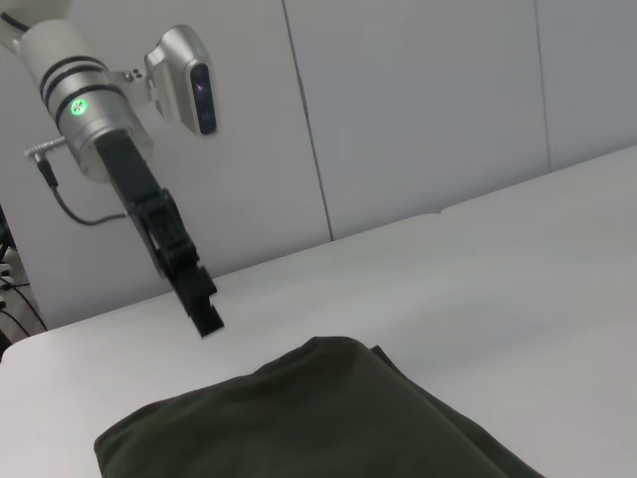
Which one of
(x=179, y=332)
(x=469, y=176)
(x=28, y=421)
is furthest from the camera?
(x=469, y=176)

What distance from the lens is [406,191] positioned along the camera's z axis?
91.1cm

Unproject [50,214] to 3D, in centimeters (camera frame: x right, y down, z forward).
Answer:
(-34.4, -3.3, 76.4)

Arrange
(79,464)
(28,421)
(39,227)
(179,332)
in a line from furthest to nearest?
(39,227) > (179,332) > (28,421) > (79,464)

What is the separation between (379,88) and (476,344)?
1.575ft

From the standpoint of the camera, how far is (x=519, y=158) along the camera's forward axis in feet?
3.154

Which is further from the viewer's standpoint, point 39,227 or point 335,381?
point 39,227

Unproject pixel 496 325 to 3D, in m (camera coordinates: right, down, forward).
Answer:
(0.147, 0.072, 0.517)

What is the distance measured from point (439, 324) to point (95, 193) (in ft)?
1.570

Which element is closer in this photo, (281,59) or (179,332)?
(179,332)

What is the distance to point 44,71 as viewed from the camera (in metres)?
0.449

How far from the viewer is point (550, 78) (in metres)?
0.947

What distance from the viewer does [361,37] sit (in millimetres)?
838

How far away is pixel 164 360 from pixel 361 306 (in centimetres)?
20.3

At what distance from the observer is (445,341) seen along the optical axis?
50.9 centimetres

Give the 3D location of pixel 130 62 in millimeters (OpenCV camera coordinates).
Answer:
(-239, -221, 752)

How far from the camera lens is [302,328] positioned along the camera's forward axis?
0.600 metres

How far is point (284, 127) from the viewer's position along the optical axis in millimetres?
832

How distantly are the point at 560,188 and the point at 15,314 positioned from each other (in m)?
1.673

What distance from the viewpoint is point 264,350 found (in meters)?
0.571

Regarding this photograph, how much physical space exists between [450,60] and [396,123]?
0.401 ft

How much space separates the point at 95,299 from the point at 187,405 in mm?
392

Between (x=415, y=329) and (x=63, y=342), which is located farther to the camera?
(x=63, y=342)
